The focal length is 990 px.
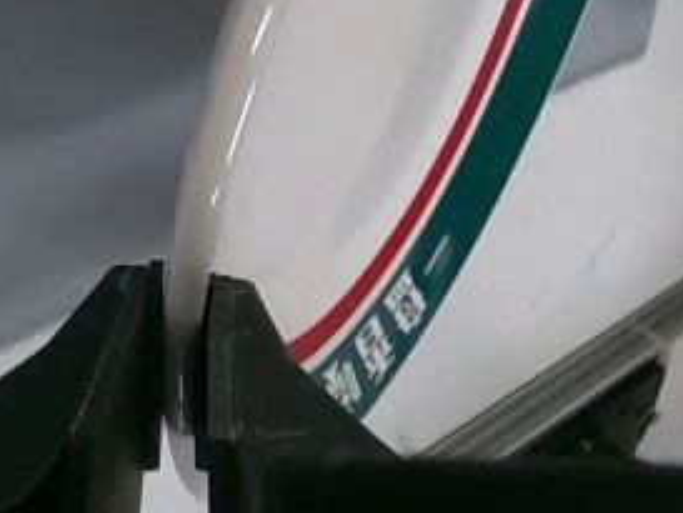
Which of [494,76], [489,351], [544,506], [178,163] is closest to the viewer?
[544,506]

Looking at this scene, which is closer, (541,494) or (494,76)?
(541,494)

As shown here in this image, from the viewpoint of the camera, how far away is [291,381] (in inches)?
3.94

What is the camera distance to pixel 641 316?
25.69 inches

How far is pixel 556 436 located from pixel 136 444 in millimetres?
524

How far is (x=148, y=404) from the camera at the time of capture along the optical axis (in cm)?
13.7

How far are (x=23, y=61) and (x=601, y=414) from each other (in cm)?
50.4

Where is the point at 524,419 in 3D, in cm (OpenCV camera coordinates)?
(10.2, 9.2, 58.9)

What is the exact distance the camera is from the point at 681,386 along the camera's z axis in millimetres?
751

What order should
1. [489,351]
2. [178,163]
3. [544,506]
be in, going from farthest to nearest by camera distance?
1. [489,351]
2. [178,163]
3. [544,506]

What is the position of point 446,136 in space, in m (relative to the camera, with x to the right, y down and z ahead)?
(0.025, -0.029, 0.242)

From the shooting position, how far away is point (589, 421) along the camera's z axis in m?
0.646

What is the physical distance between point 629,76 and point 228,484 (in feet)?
1.463

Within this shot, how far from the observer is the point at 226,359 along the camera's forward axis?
0.348 ft

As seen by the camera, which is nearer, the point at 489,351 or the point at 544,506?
the point at 544,506

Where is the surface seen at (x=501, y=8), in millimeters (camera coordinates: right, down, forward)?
(37, -58, 233)

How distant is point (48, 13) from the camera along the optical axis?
23.8cm

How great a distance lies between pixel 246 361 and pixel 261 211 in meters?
0.079

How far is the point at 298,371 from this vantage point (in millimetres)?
104

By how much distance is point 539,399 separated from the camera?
593 millimetres

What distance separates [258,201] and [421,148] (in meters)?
0.066

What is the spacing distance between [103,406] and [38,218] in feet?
0.602
